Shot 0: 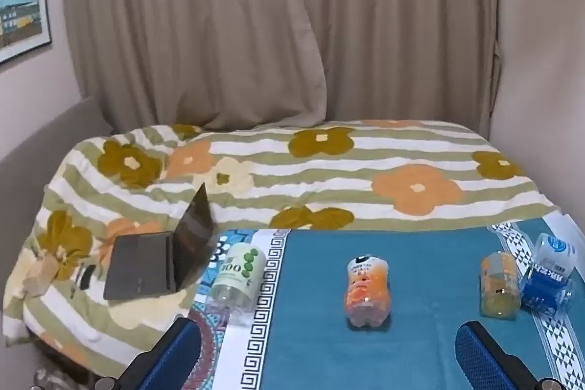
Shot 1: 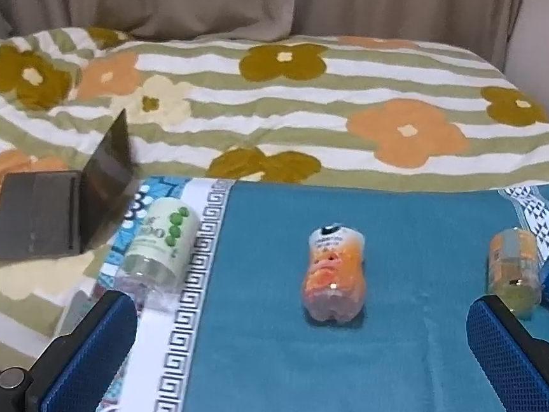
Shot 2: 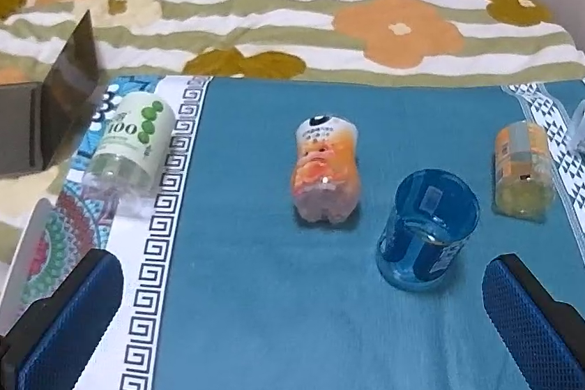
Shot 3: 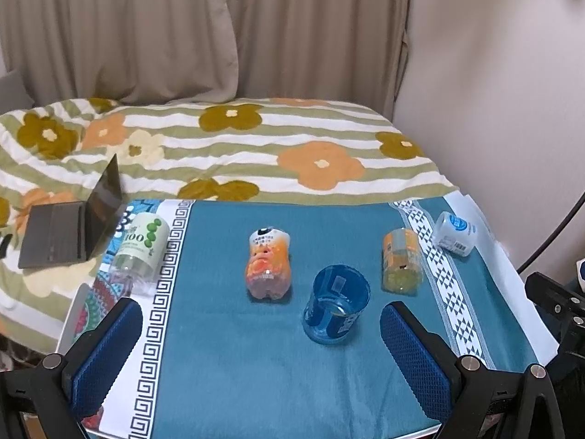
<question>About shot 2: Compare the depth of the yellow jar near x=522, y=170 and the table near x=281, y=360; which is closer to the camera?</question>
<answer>Should be the table.</answer>
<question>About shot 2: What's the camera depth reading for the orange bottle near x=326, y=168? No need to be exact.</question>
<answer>I'd say 14 inches.</answer>
